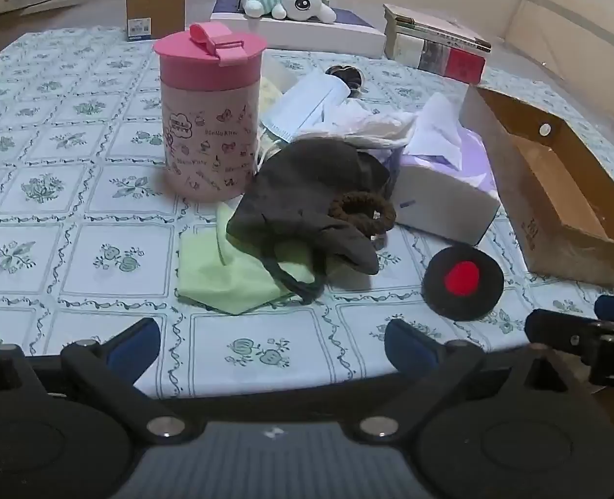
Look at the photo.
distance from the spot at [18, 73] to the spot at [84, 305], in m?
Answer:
The straight-line distance between the spot at [18, 73] and the spot at [84, 305] is 0.554 meters.
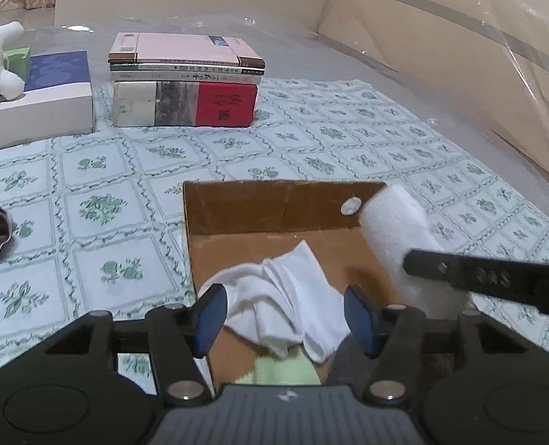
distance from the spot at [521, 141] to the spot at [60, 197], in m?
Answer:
The straight-line distance between the spot at [521, 141] and the spot at [60, 197] is 1.197 meters.
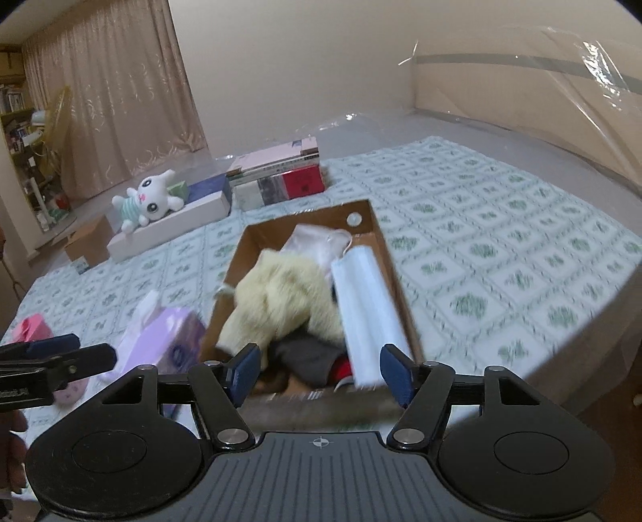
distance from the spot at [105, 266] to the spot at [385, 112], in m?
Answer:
The straight-line distance between the spot at [105, 266] and the spot at [385, 112] is 1.570 meters.
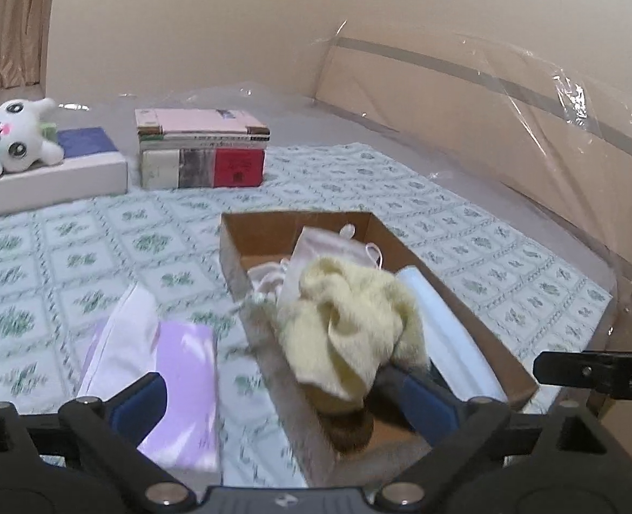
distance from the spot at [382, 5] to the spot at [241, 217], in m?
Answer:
The straight-line distance between the spot at [382, 5] and the spot at [241, 217] is 1.545 meters.
